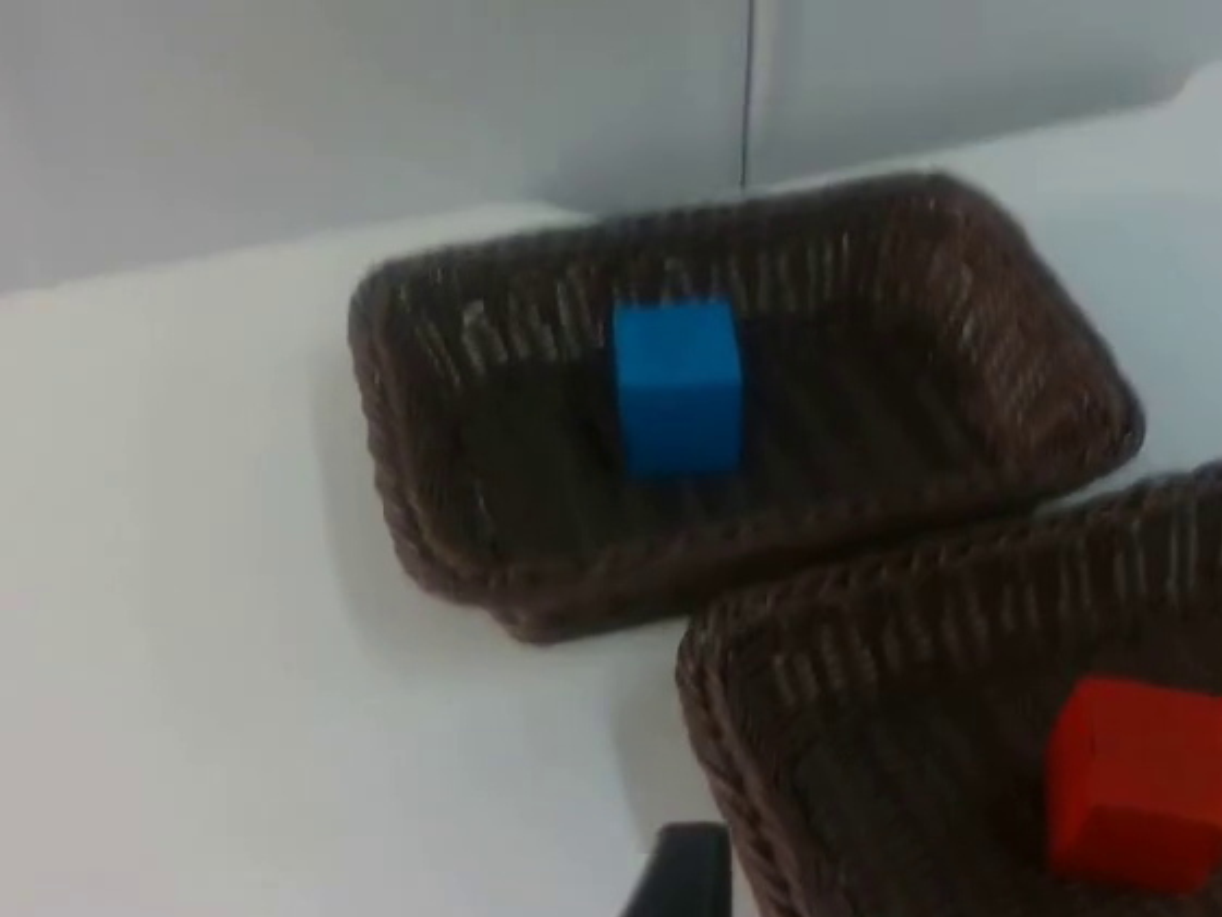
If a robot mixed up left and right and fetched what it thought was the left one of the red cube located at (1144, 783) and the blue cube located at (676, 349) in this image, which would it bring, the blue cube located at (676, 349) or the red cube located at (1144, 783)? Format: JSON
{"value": "the red cube"}
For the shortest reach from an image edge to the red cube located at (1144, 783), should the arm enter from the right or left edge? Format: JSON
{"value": "right"}
